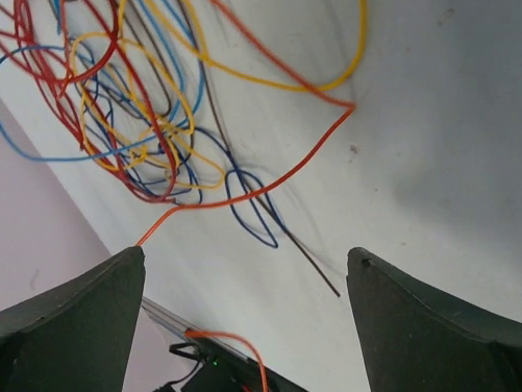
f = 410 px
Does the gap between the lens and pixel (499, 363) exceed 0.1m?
No
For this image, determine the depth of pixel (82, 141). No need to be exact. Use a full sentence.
The camera sees pixel (82, 141) at a depth of 0.40m.
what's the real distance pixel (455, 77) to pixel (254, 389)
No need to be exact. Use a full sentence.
The actual distance between pixel (455, 77) and pixel (254, 389) is close to 0.46m.
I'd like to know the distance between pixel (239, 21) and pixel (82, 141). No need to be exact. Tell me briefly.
Straight-line distance, pixel (239, 21) to pixel (82, 141): 0.29m.
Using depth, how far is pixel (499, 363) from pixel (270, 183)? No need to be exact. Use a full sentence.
Measured point to point, pixel (499, 363) and pixel (270, 183) are 0.16m apart.
